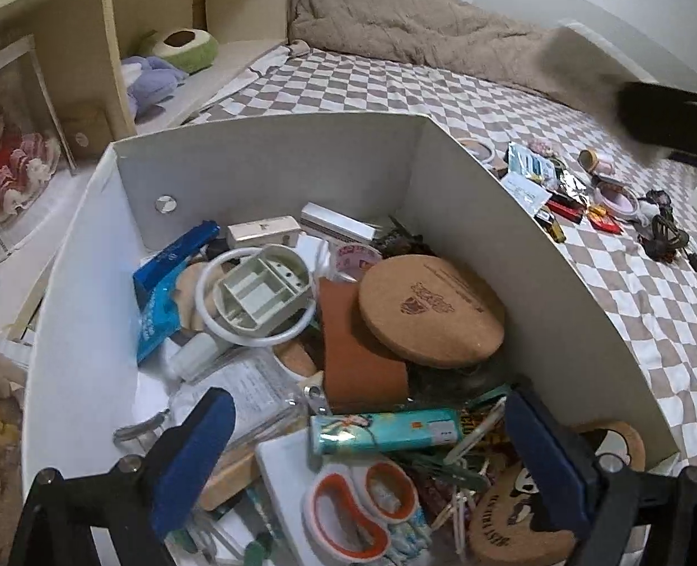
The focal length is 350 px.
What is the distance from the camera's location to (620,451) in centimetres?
10.4

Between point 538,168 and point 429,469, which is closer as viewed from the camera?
point 429,469

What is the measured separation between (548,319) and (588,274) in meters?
0.243

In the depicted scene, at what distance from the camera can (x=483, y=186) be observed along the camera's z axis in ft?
0.721

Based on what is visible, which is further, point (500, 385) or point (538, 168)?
point (538, 168)

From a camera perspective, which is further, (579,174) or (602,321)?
(579,174)

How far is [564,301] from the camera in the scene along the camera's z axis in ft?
0.546

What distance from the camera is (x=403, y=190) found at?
320 millimetres

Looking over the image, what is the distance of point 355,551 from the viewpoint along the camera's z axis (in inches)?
5.30

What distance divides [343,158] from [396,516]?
0.266 metres

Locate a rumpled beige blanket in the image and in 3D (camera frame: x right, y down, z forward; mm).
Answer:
(415, 29), at (173, -705, 749)

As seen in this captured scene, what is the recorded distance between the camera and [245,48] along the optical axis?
0.722 meters

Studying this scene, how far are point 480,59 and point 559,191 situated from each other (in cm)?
61.9

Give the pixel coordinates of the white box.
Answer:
[488,191]

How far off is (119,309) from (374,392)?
0.581 feet

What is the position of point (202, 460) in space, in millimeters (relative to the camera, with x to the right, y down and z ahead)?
(-41, 48, 80)

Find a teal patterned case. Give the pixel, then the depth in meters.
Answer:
(387,432), 0.162 meters

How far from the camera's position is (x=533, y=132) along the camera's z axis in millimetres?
597

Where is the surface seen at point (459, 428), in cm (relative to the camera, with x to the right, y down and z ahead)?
(6.1, 8.1, 17.2)

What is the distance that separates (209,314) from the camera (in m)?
0.204
